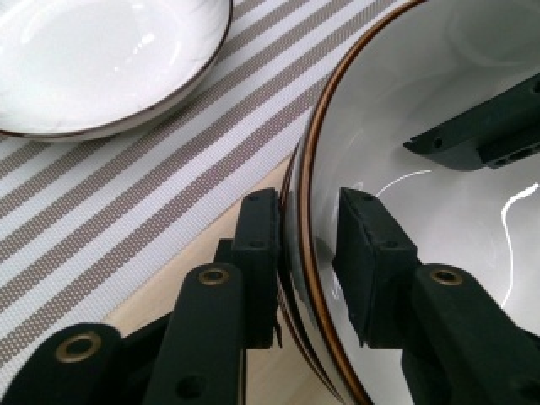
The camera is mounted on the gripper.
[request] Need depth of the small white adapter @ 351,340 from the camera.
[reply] This photo doesn't show any small white adapter.
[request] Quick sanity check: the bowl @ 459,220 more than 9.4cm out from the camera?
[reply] yes
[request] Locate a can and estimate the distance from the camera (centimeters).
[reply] This image doesn't seem to have a can in it.
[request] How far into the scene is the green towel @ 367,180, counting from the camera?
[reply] There isn't a green towel in this view.
